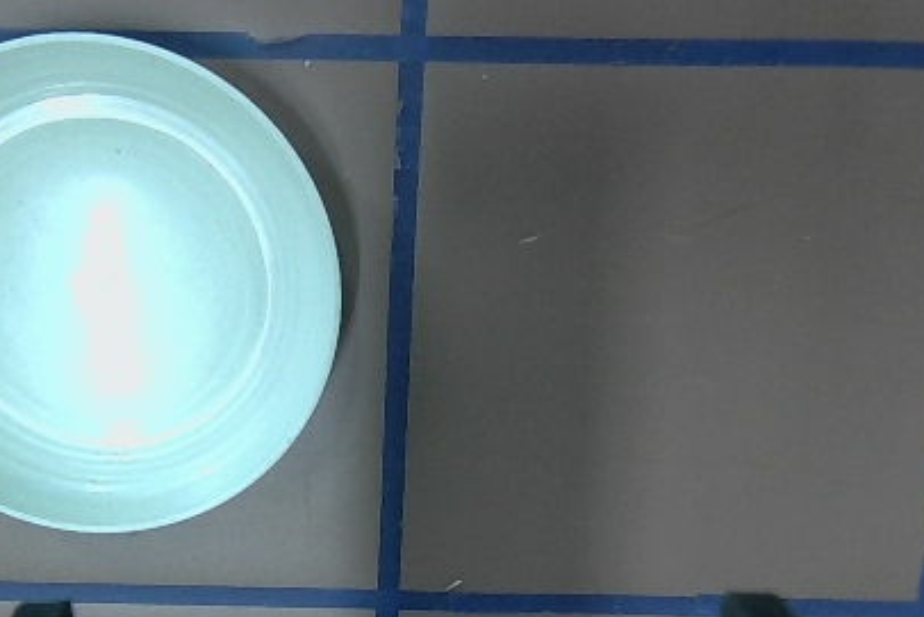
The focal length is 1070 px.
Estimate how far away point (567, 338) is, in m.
0.442
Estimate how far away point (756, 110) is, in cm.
41.4
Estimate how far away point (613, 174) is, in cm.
42.3
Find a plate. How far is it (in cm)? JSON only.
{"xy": [89, 278], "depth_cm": 43.3}
